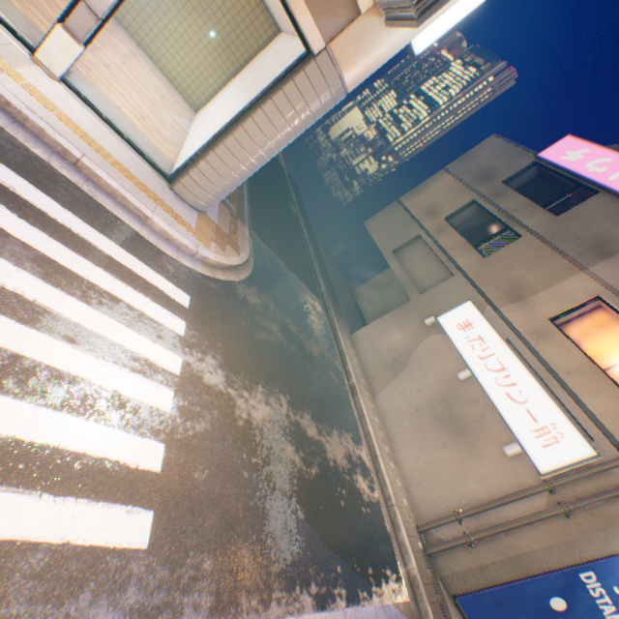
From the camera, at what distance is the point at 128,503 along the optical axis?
3289mm

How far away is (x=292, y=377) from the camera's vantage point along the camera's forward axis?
8.04 metres

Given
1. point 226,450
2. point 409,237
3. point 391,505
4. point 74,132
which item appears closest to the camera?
point 226,450

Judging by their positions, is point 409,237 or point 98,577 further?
point 409,237

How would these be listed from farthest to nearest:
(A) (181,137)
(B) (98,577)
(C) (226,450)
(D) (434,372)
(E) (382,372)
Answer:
(E) (382,372), (D) (434,372), (A) (181,137), (C) (226,450), (B) (98,577)

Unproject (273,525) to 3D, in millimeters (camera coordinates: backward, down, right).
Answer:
(-4828, 3372, -566)

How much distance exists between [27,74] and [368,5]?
20.0 feet

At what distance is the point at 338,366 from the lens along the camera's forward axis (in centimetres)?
1171

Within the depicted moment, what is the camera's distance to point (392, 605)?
6371 mm

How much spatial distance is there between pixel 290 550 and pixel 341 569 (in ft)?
5.06

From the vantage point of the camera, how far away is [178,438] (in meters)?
4.22

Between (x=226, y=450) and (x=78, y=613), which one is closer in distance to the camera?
(x=78, y=613)

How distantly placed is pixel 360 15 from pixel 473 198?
12.1 metres

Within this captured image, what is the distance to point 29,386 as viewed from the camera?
3.10 metres

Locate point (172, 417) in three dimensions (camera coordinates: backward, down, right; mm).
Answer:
(-4320, 1505, -1910)

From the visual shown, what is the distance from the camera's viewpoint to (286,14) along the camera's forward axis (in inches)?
230

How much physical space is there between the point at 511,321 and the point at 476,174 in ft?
30.5

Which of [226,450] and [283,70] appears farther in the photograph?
[283,70]

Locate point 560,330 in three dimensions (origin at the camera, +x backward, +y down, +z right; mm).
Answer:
(-10711, 720, 8686)

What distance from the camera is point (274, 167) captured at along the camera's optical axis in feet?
80.4

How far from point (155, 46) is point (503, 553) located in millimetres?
19300

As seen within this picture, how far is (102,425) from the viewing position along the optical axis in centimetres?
348

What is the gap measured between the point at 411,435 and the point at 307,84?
35.8ft
